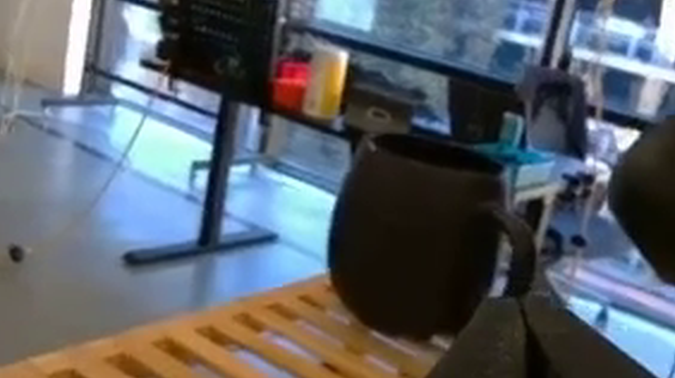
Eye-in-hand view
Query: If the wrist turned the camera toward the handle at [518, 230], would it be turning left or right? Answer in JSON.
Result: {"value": "right"}
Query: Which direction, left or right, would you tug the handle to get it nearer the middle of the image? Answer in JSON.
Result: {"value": "left"}
